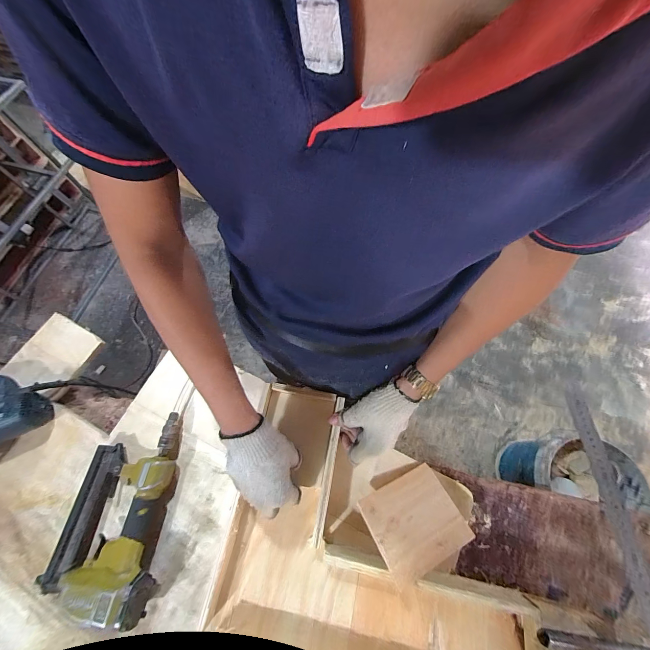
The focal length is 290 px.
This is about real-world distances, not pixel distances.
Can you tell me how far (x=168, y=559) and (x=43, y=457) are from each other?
282 mm

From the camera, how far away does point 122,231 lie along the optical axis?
28.0cm

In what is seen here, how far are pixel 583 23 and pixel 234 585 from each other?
604mm

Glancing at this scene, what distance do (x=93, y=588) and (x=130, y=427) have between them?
8.27 inches

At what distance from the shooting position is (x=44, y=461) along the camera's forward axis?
1.604ft

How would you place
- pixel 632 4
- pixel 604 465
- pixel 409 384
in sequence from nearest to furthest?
pixel 632 4, pixel 409 384, pixel 604 465

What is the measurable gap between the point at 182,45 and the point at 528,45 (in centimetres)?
15.9

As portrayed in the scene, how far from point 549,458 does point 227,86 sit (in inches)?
45.92

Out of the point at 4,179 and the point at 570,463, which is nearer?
the point at 570,463

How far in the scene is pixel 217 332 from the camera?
0.360 meters

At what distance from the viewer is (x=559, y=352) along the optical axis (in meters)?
1.308

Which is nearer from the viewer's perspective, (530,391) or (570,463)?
(570,463)

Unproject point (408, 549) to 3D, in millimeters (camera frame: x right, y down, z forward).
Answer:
(111, 301, 400)

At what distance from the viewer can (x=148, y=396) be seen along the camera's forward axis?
20.51 inches

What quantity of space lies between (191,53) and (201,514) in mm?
550

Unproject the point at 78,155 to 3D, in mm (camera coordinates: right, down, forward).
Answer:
(-199, -138, 229)

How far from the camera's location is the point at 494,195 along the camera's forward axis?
192 millimetres

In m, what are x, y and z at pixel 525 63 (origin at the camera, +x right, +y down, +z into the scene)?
(0.073, -0.095, 0.106)

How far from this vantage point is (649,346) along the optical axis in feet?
4.245

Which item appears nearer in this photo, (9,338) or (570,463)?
(570,463)

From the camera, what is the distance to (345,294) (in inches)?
10.10

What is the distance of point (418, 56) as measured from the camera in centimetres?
13.3

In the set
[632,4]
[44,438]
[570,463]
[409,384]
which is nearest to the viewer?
[632,4]
